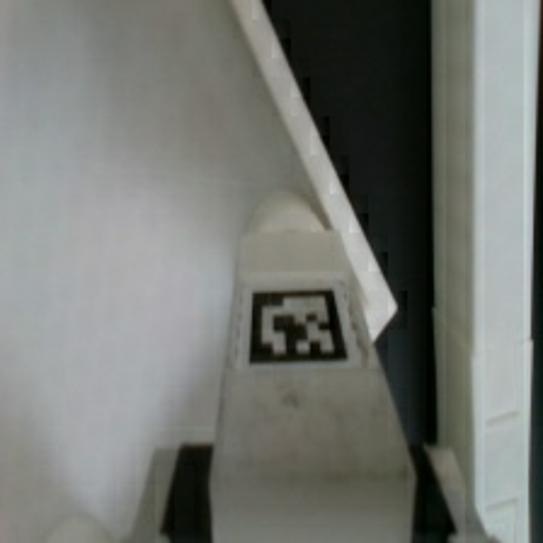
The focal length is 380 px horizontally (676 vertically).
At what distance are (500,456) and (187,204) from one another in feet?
0.41

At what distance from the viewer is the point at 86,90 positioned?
136 millimetres

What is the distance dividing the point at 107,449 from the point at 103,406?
1.1 centimetres

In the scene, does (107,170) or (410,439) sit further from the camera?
(410,439)

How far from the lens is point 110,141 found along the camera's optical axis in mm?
139

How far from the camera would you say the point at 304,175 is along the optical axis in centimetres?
14.6

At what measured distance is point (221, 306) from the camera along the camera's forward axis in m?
0.15

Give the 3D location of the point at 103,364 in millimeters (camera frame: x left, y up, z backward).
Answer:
(68, -22, -151)

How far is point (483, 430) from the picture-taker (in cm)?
13.8

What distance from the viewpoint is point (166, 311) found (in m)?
0.15

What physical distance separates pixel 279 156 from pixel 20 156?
94mm

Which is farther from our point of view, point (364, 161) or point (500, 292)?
point (364, 161)

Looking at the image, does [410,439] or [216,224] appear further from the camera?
[410,439]

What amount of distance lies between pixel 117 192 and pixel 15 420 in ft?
0.23

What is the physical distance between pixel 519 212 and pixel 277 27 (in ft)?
0.29

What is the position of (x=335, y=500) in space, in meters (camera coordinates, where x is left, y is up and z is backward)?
(-0.009, -0.021, -0.060)

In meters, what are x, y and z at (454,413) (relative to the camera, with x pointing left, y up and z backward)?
(-0.070, -0.032, -0.151)

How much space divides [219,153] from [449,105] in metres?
0.08

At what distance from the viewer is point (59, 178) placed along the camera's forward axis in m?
0.14

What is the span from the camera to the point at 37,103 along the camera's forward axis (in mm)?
136

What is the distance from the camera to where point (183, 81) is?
0.14 m
